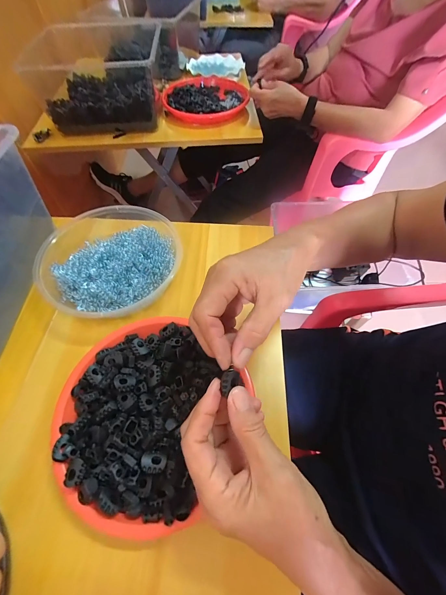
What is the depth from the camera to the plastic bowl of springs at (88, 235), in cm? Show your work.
Opposite edges: (34, 262), (181, 262)
True size across the view ≈ 20.7 cm
Size in pixels = 181 − 34 = 147 px
Focal length ≈ 260 px
Distance from the camera = focal length × true size / size in pixels = 260 × 20.7 / 147 = 36.6 cm
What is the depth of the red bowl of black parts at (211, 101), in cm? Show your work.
Opposite edges: (161, 101), (249, 101)
True size across the view ≈ 24.6 cm
Size in pixels = 249 − 161 = 88 px
Distance from the camera = focal length × true size / size in pixels = 260 × 24.6 / 88 = 72.7 cm
